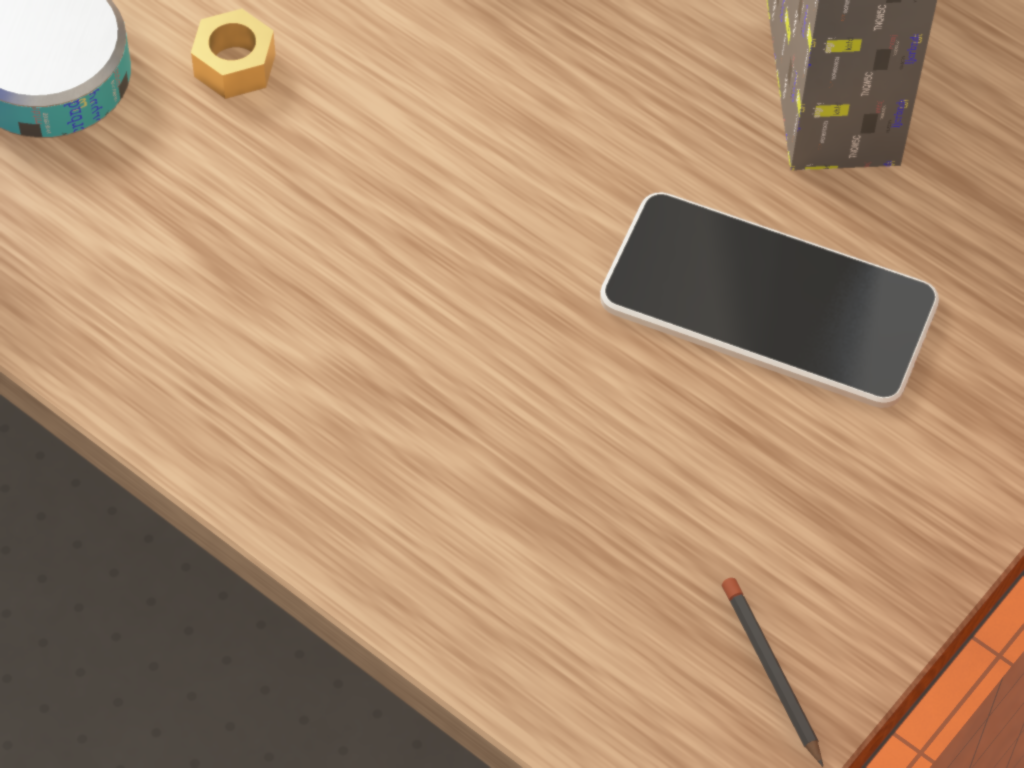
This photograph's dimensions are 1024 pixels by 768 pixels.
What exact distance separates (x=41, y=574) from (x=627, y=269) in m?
0.779

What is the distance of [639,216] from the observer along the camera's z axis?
1.447m

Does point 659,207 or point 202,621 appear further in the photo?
point 202,621

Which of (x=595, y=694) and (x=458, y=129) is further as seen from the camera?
(x=458, y=129)

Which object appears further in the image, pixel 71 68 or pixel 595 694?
pixel 71 68

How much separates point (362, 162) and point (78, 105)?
146 millimetres

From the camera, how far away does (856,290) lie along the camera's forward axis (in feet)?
4.676

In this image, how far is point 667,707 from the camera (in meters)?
1.314

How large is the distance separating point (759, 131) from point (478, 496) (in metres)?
0.261

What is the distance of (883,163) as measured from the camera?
147.2 centimetres

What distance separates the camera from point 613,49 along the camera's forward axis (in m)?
1.513

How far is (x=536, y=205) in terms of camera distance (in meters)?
1.460

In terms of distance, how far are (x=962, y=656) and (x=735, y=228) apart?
31.3 cm

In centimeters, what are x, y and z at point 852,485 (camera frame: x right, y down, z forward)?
(16.3, 4.9, 137.6)

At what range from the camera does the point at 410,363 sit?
1.409m

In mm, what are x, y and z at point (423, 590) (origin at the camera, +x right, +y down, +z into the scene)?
(-41, 96, 1343)

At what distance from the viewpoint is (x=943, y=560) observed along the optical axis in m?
1.356
